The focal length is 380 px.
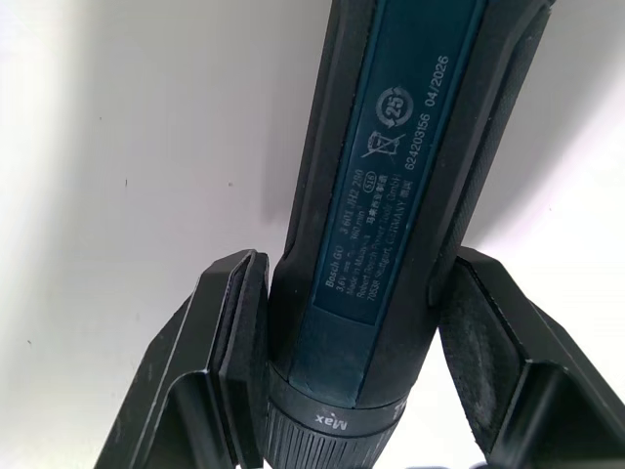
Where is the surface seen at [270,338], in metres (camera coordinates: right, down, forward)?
(-0.009, 0.024, 0.085)

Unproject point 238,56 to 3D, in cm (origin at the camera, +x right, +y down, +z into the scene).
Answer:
(-1.6, -3.9, 8.4)

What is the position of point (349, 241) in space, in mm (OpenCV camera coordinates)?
(7, 2, 69)

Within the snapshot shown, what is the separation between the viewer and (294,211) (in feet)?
0.250

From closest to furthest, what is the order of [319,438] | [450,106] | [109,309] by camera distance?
[450,106] → [319,438] → [109,309]

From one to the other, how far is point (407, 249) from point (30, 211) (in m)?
0.108

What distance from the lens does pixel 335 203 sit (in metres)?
0.068

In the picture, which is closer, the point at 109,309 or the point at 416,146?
the point at 416,146

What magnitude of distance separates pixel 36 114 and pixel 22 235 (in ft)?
0.131

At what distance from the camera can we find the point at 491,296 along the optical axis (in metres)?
0.069

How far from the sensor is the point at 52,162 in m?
0.103

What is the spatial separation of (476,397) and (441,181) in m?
0.042

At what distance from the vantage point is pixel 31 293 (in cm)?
12.5

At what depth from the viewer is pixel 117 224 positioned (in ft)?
0.356

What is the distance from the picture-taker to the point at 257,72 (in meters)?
0.084

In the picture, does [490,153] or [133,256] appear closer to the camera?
[490,153]

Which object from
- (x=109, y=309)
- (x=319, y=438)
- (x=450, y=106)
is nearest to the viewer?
(x=450, y=106)

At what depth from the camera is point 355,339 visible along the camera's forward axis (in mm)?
76

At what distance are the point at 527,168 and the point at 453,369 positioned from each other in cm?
5.2

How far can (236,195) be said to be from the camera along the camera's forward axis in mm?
99

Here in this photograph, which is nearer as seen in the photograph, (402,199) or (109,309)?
(402,199)

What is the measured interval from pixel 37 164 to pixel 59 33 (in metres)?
0.036

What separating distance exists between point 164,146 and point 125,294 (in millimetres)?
53
